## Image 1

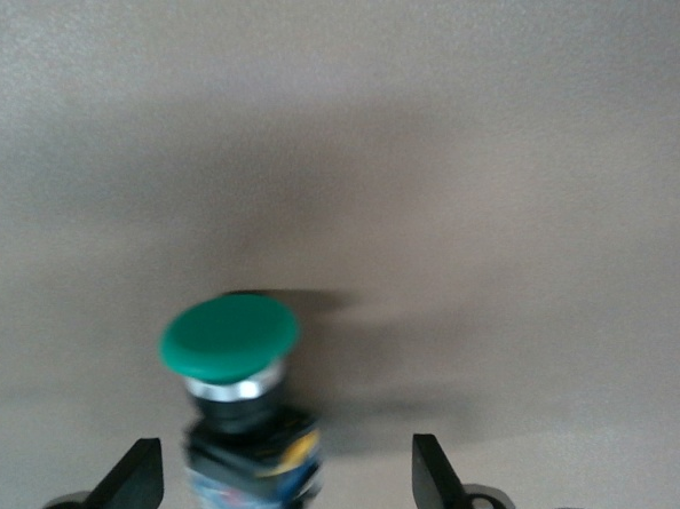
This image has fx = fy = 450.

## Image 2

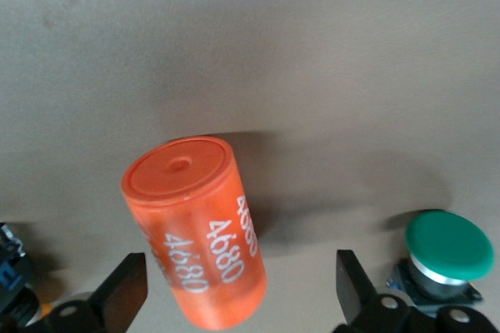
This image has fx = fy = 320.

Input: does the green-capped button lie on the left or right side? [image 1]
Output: left
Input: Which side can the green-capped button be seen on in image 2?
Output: right
